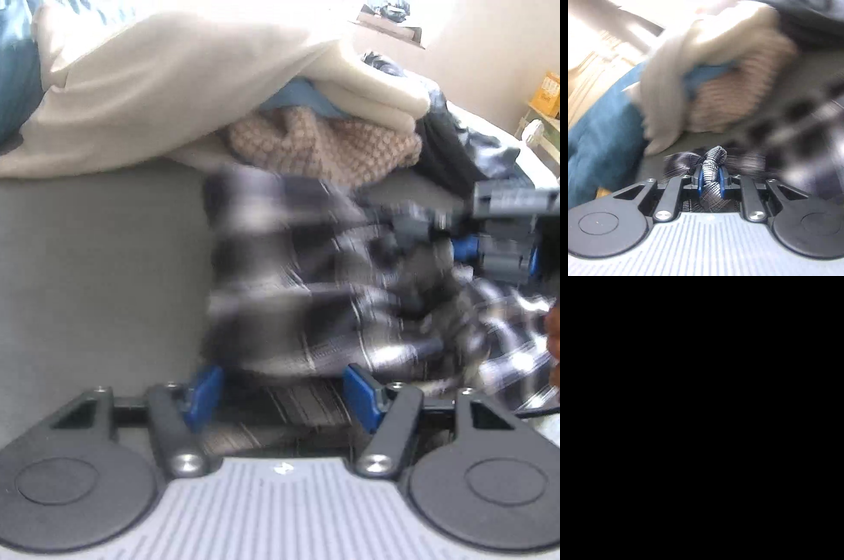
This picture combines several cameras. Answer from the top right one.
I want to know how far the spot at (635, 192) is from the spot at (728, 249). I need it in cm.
6.2 cm.
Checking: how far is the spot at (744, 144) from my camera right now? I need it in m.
0.206 m.
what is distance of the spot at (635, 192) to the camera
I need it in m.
0.082 m.
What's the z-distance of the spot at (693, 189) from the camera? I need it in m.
0.094 m.
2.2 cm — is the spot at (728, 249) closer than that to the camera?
No.
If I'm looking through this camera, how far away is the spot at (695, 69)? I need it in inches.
8.8 in.
